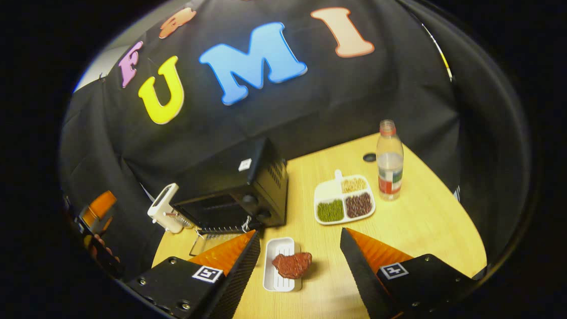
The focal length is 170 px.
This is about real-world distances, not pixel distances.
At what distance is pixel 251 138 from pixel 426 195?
2.091ft

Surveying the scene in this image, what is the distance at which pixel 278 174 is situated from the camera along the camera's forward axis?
48.2 centimetres

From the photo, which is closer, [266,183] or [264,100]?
[266,183]

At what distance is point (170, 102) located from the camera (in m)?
0.52

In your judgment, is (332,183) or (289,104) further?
(289,104)

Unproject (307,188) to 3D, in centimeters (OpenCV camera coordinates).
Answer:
(7.7, 10.5, 49.5)

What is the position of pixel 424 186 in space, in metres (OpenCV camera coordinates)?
(0.363, 0.077, 0.291)

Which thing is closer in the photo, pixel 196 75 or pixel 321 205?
pixel 321 205

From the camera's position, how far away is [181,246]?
49.4 centimetres

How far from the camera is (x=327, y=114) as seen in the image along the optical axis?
1.830 feet

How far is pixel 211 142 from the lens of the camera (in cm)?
64.8

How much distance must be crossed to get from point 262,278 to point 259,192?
0.828 feet

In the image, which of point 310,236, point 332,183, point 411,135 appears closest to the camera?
point 310,236

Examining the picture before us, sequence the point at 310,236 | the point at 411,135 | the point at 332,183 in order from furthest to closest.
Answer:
the point at 411,135 → the point at 332,183 → the point at 310,236

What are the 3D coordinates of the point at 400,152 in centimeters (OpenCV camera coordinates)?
(22.1, -1.7, 24.7)

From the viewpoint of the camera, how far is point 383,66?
414mm

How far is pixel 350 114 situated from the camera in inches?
21.39

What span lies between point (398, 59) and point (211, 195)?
80.7 cm

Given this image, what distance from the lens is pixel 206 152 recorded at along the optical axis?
2.205 ft

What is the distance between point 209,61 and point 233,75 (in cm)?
13.1

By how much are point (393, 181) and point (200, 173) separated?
0.55m

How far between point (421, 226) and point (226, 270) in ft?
1.22

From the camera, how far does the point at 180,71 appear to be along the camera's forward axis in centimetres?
46.4
